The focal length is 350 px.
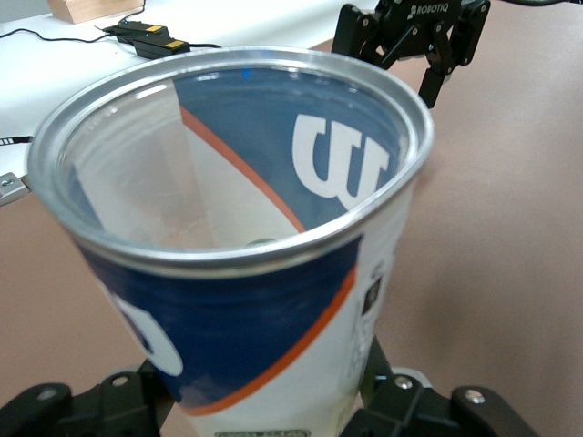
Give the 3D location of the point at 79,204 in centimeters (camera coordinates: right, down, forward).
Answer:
(-5.5, -0.5, 8.9)

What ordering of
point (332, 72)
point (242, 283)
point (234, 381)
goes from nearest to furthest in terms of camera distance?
point (242, 283) < point (234, 381) < point (332, 72)

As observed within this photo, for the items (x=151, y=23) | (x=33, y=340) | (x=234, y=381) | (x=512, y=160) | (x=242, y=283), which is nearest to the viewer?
(x=242, y=283)

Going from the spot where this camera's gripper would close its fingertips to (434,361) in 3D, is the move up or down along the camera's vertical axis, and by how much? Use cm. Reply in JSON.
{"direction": "down", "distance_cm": 3.2}

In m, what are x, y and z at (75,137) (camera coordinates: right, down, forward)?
(-0.058, -0.023, 0.093)

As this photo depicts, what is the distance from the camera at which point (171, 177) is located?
12.8 centimetres

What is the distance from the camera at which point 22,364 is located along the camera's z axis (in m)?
0.24

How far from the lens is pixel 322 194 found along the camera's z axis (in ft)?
0.43

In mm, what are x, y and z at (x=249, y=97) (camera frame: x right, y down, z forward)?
(-16, -43, 123)

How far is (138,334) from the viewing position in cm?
8.1

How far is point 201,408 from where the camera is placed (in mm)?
97

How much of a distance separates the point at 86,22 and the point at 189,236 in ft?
2.89

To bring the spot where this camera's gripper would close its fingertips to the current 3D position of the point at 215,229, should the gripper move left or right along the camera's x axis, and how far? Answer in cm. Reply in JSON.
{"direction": "left", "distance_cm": 2.3}

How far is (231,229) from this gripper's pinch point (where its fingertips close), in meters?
0.06

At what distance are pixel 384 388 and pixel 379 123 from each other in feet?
0.26

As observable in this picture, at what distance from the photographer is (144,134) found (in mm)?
114

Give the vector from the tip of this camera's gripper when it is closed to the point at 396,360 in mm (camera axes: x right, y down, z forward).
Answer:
(80, 32, 74)

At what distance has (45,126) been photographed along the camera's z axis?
3.48 inches

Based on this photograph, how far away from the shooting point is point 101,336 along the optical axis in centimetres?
25.2

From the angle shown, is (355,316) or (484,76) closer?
(355,316)

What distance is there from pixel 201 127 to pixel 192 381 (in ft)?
0.27

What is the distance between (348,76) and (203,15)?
850 millimetres

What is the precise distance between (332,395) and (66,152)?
0.10 m

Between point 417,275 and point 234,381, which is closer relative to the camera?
point 234,381

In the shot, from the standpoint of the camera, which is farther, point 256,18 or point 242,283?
point 256,18

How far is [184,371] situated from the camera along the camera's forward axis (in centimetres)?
8.4

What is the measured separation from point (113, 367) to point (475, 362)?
245 mm
